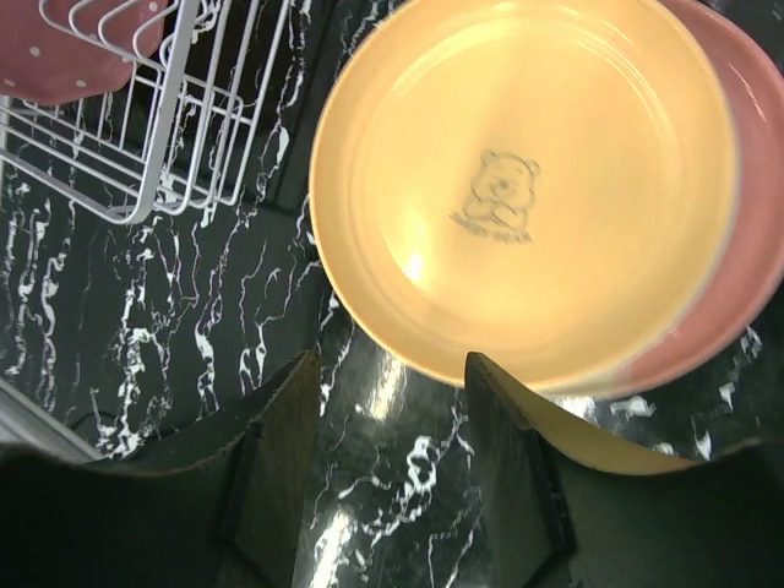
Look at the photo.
[request] how far is the yellow plate seen at x=523, y=174 off the gripper centerline, left or right?
[reply] right 67 mm
[request] If I'm looking through this camera, how far away is the yellow plate seen at x=523, y=174?
[reply] 245 mm
[request] Do you know how far the fingertips are from the rack seen at x=164, y=141?
[reply] 206 mm
